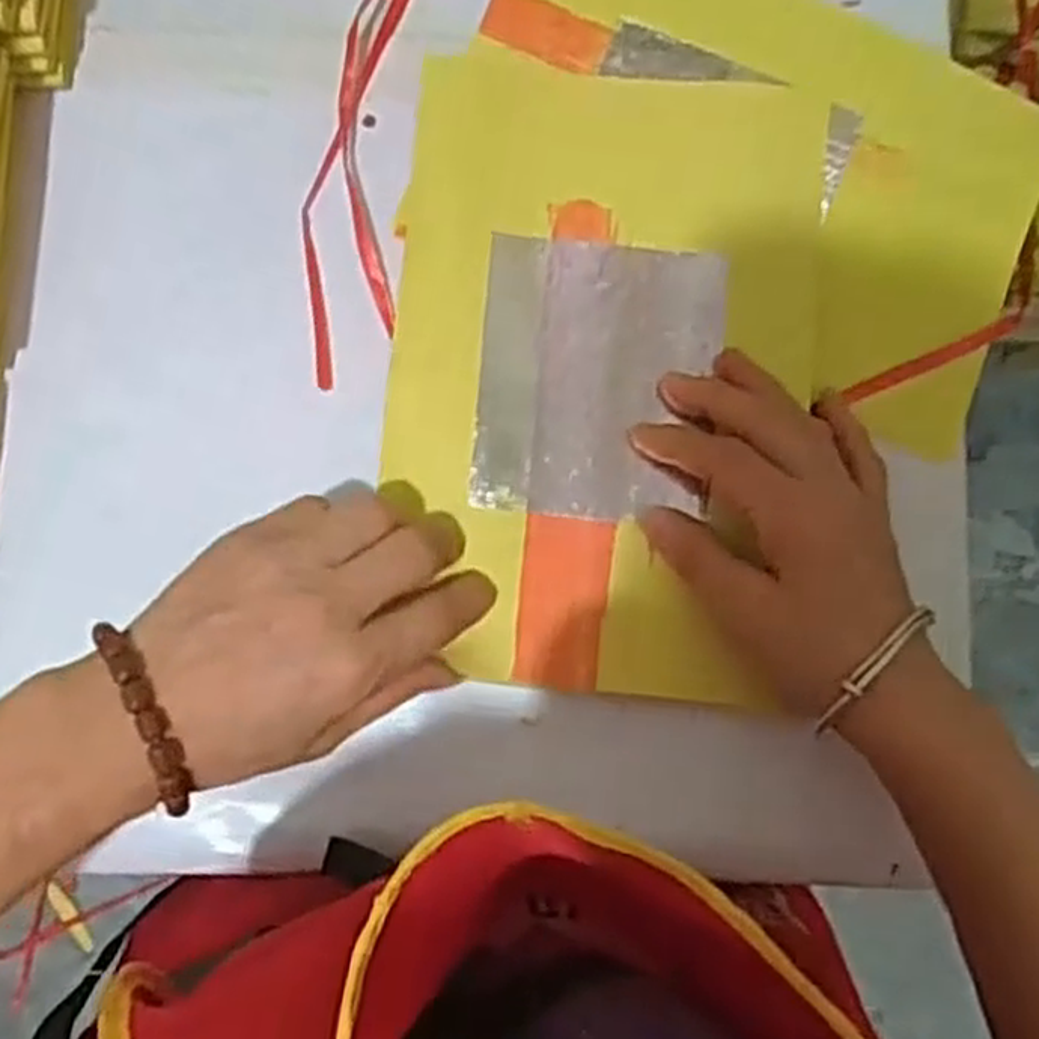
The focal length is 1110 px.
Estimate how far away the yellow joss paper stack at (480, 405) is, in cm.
41.4
